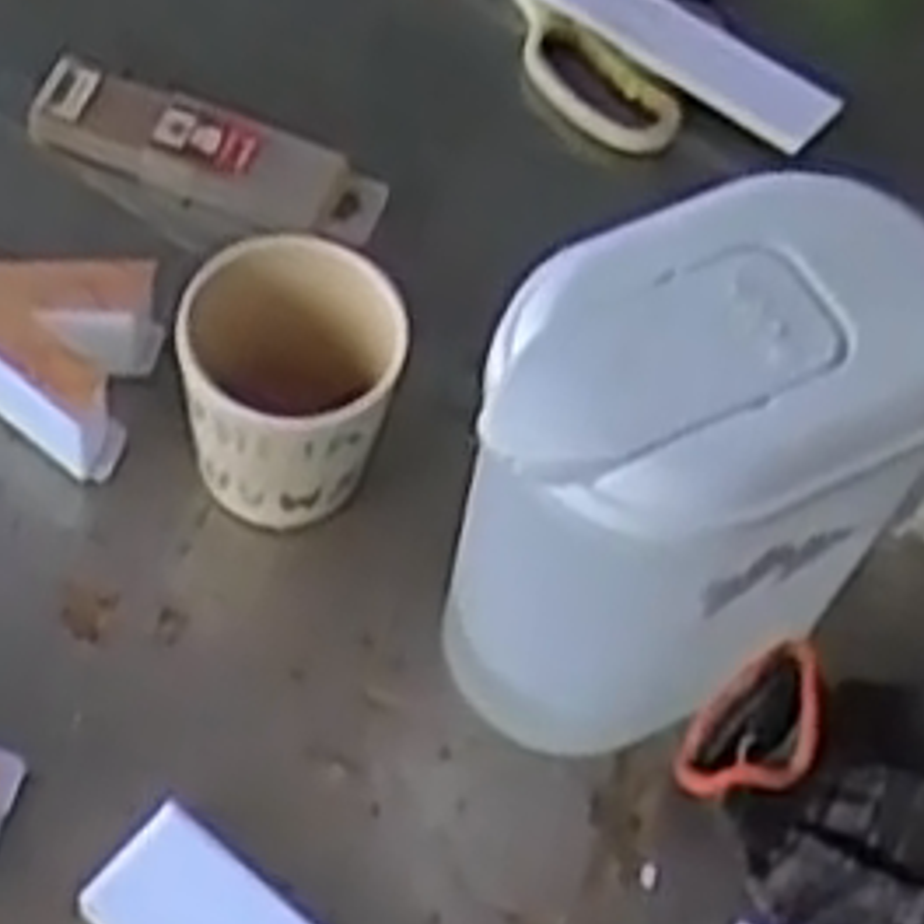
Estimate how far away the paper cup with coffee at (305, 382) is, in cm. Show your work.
Edge pixels: (290, 232), (290, 531)
True size: about 10.3 cm
Size in pixels = 531 - 232 = 299 px
Focal length: about 2090 px
Depth = focal length * true size / size in pixels = 2090 * 10.3 / 299 = 72.0 cm
